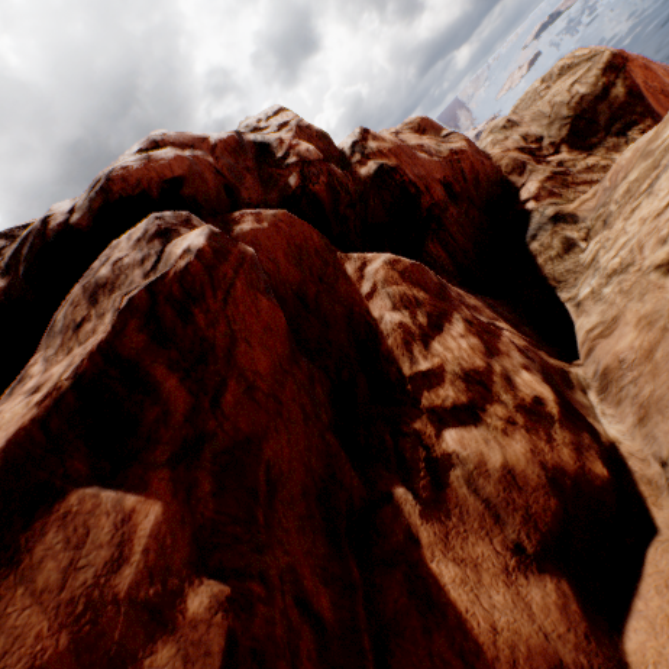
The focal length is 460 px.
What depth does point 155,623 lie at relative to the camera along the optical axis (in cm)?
408

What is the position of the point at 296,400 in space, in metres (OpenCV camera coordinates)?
(-0.58, 1.00, 7.35)

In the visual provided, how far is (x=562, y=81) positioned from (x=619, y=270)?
1681 cm

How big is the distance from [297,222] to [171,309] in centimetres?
498

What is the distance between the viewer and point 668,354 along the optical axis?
7.64 meters

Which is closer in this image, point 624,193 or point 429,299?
point 429,299

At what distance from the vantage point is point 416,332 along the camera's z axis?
29.5 feet

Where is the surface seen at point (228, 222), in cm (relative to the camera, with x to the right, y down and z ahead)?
(-225, -243, 989)

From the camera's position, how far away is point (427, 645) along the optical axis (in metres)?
5.26

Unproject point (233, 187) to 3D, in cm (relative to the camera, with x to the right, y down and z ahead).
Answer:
(-260, -385, 1196)

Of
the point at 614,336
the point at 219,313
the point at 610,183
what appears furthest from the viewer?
the point at 610,183

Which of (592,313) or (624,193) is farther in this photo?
(624,193)

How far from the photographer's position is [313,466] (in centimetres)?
683

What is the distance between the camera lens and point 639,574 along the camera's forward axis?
607 cm

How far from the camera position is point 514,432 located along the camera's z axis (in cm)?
733

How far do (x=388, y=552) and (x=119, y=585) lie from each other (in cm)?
324

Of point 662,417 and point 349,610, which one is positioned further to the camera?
point 662,417

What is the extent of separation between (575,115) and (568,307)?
11.7m

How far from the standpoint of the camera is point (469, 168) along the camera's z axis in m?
17.2

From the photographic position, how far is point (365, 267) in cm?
1066

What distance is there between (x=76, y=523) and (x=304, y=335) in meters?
5.43

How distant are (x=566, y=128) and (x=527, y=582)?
1909 cm

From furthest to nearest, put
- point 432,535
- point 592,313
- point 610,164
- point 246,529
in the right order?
point 610,164
point 592,313
point 432,535
point 246,529
